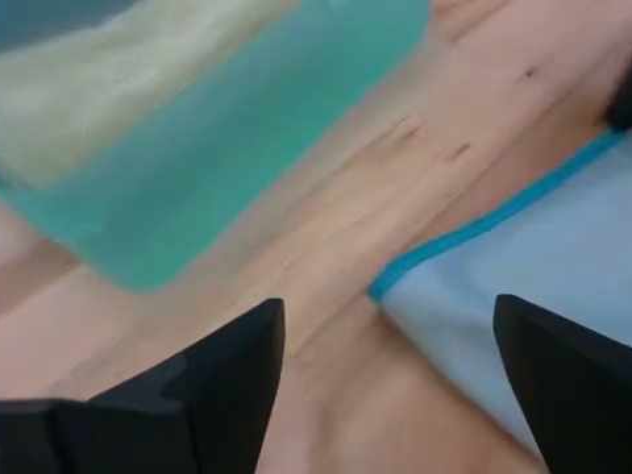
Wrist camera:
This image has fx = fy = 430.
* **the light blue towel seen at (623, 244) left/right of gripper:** right
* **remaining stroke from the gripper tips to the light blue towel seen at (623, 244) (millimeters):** 57
